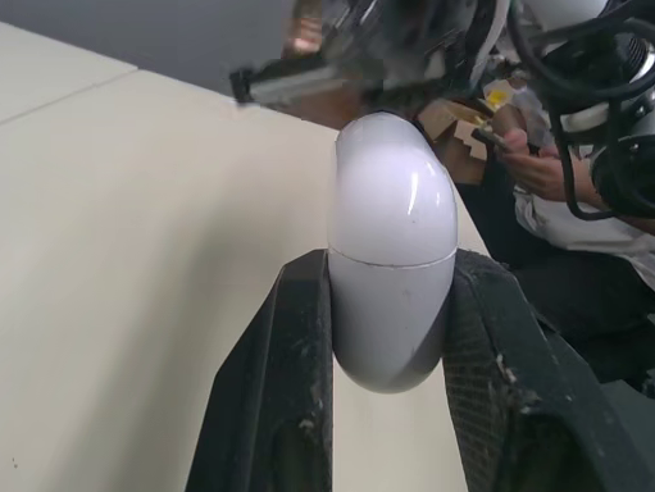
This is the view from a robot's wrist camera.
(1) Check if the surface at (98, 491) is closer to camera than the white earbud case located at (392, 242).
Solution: No
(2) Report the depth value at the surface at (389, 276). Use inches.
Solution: From where the picture was taken, the surface at (389, 276) is about 3.0 inches away.
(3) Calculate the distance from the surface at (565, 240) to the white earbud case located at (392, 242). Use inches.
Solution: Measured point to point, the surface at (565, 240) and the white earbud case located at (392, 242) are 39.9 inches apart.
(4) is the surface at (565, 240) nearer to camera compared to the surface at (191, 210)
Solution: No
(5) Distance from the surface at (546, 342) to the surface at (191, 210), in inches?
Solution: A straight line from the surface at (191, 210) to the surface at (546, 342) would be 12.8 inches long.
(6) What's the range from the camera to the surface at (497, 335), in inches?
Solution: Measured from the camera, the surface at (497, 335) is 2.6 inches away.
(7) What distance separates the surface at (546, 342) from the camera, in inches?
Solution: In camera coordinates, the surface at (546, 342) has a depth of 2.6 inches.
